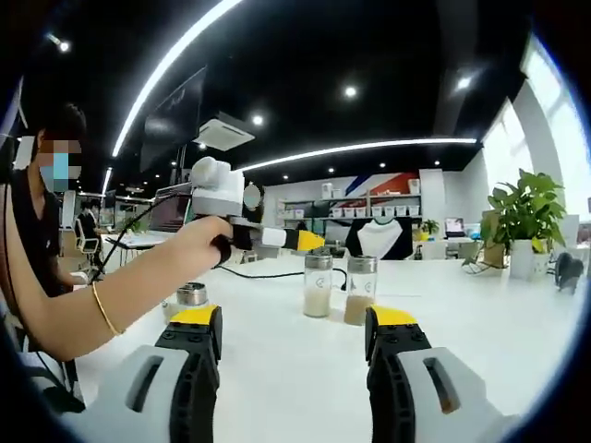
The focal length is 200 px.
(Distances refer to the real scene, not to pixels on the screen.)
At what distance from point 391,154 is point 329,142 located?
1726 millimetres

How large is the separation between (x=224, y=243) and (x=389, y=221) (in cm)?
114.0

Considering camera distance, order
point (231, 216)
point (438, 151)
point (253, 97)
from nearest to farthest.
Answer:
1. point (231, 216)
2. point (253, 97)
3. point (438, 151)

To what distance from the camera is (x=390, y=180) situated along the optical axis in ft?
15.651

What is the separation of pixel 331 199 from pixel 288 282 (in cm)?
496.8

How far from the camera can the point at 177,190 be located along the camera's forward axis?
0.761 metres

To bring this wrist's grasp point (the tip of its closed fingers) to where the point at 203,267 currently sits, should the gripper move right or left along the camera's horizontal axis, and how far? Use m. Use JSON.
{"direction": "left", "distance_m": 0.112}

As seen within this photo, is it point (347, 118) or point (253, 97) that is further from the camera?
point (347, 118)

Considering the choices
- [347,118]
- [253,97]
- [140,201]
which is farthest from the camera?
[140,201]

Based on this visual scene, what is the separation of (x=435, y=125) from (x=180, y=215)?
4.230 metres

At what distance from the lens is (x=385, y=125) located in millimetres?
3130

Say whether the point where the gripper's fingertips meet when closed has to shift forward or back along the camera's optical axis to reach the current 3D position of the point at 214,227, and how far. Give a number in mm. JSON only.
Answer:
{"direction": "forward", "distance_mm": 81}

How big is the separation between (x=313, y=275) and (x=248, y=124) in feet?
11.825

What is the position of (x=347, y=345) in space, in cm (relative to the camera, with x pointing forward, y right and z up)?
(23.6, 7.9, -18.2)

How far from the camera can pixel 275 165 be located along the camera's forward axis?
5.251m

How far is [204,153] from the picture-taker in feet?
13.423

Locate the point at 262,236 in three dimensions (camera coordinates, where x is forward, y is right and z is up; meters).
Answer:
(0.231, -0.037, -0.018)

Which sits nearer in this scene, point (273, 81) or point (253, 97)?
point (273, 81)

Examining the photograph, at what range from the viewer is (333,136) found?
3.793 meters

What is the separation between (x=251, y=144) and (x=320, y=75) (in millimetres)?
2460

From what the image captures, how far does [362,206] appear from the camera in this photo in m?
5.037

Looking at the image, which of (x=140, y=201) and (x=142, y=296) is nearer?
(x=142, y=296)

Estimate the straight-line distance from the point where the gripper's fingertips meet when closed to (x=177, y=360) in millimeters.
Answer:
95

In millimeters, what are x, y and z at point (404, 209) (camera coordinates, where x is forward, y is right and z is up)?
(4333, 2783, 290)

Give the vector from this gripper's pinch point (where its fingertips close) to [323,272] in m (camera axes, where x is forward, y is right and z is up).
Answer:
(0.217, 0.043, -0.038)

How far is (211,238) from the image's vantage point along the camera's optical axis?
8.14 inches

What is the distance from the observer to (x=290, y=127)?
3.504m
